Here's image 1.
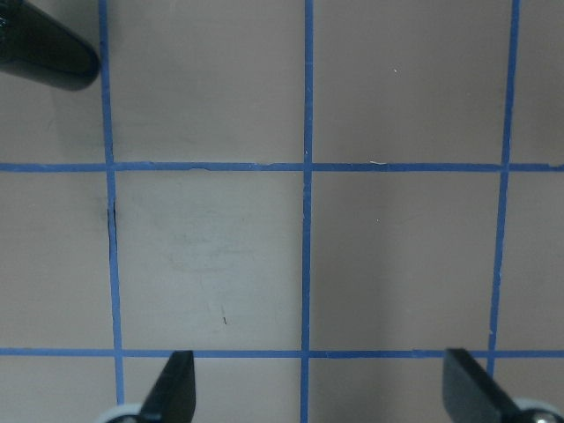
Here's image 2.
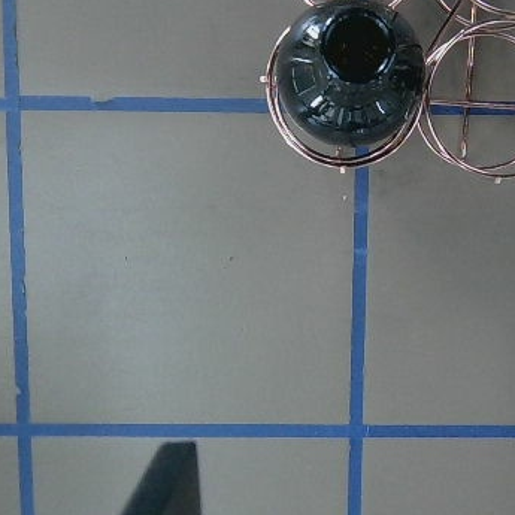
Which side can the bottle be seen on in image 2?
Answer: right
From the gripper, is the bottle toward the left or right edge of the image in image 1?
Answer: left
